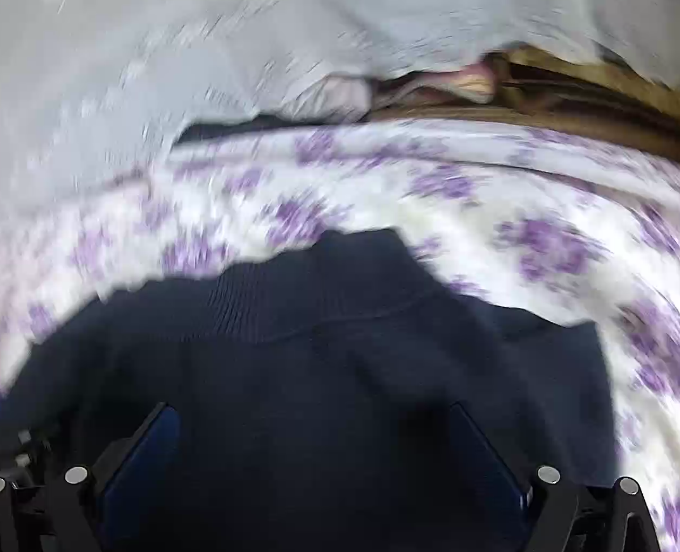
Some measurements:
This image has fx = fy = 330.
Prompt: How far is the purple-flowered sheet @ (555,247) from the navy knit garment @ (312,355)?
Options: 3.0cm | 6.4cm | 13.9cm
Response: 13.9cm

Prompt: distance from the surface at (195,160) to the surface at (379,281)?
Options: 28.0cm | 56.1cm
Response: 28.0cm

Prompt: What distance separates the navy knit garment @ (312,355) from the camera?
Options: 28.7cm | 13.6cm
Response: 13.6cm

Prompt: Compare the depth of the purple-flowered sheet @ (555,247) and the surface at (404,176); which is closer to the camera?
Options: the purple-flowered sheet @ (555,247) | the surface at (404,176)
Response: the purple-flowered sheet @ (555,247)

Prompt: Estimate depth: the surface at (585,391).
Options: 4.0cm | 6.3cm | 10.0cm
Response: 10.0cm

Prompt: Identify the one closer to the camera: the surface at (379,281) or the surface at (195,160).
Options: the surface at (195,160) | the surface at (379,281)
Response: the surface at (379,281)

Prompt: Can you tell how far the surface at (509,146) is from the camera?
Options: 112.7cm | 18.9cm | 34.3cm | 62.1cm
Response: 18.9cm

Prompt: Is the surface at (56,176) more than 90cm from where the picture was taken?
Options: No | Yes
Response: No

